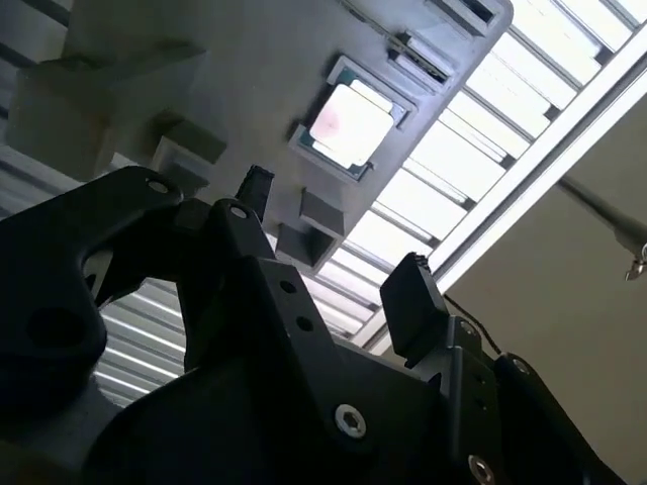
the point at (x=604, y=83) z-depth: 25 cm.
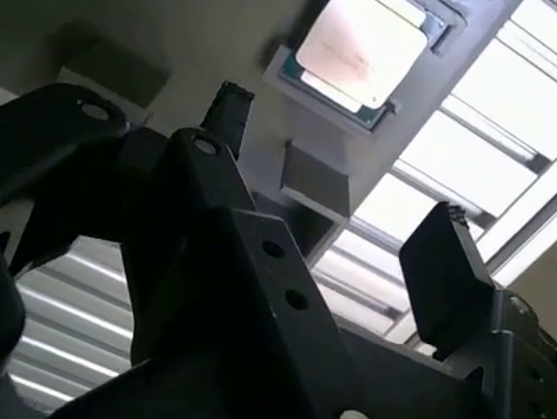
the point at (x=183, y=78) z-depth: 24 cm.
